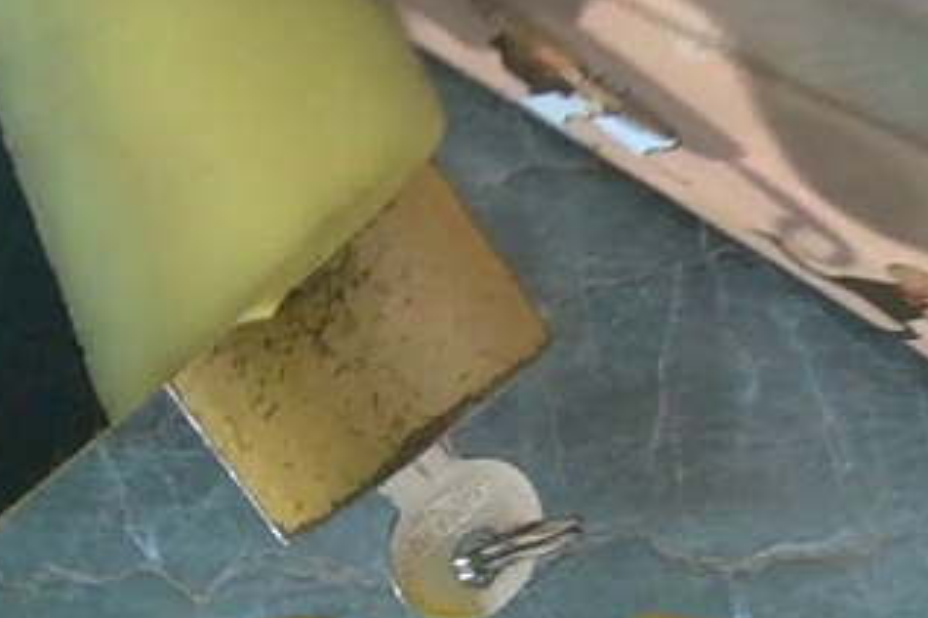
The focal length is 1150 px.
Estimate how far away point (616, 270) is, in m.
0.159
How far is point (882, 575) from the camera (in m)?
0.151
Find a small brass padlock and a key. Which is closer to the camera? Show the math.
Small brass padlock: at (370, 341), depth ≈ 9.6 cm
Key: at (466, 531), depth ≈ 15.2 cm
Comparison: 9.6 < 15.2
Closer: small brass padlock
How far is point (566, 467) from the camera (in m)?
0.157
